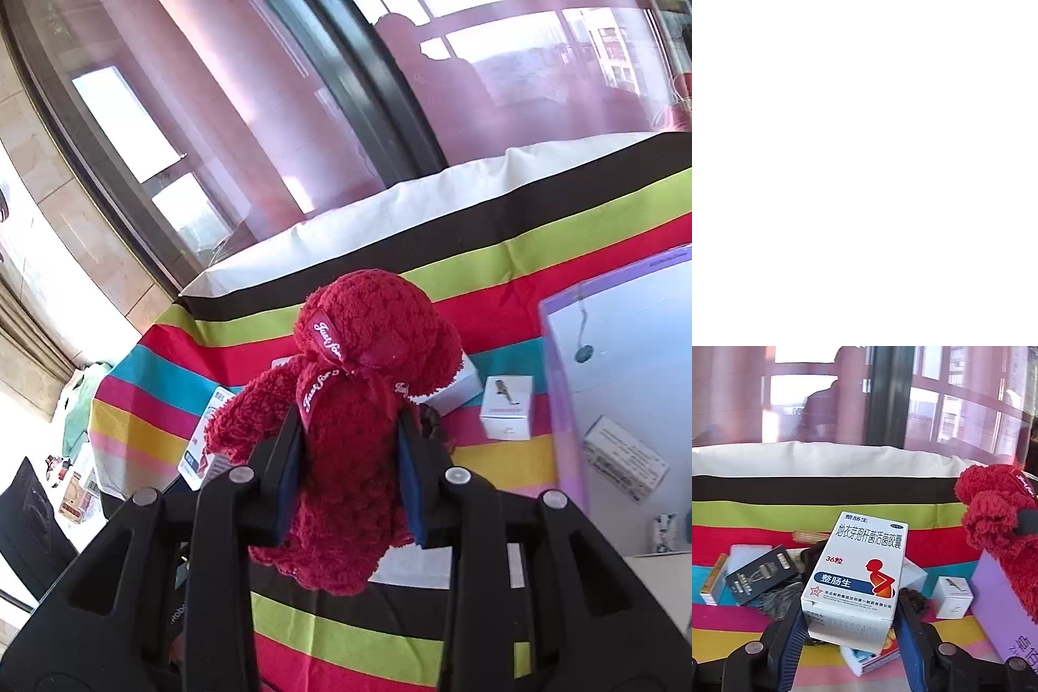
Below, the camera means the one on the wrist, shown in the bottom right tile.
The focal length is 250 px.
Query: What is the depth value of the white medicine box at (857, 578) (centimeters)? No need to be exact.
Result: Its depth is about 11 centimeters.
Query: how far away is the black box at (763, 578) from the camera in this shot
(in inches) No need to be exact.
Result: It's roughly 10 inches from the lens.
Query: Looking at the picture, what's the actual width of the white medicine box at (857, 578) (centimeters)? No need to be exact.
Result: Looks like 4 centimeters.
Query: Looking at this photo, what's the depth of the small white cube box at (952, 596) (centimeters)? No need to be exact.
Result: About 27 centimeters.
